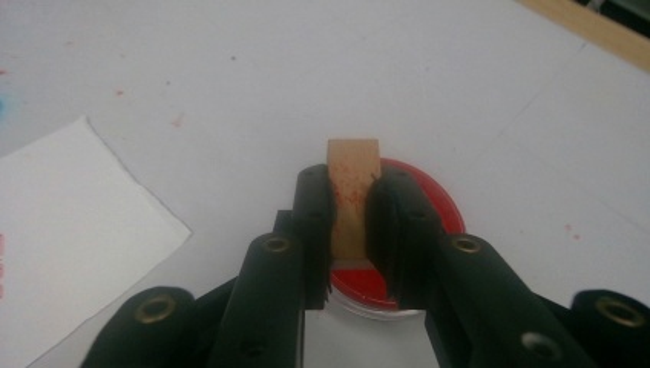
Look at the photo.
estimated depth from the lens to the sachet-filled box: can't see any sachet-filled box
